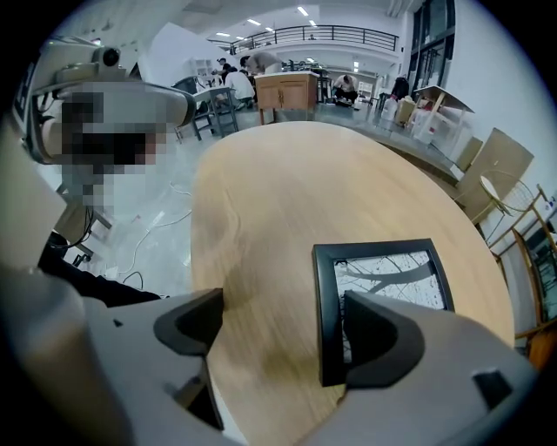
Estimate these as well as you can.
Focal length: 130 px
Pixel (254, 214) sits 7 in from the camera.
Pixel (391, 287) sits 3 in from the camera.
Pixel (312, 195) sits 7 in from the camera.
Pixel (163, 199) sits 39 in from the camera.
Pixel (283, 145) sits 12 in from the camera.
Pixel (285, 118) sits 60 in from the camera.
The segment joining pixel (157, 213) and pixel (391, 287) has a length of 55 in.
Along the camera's viewing axis, pixel (157, 213) is 35 in out.
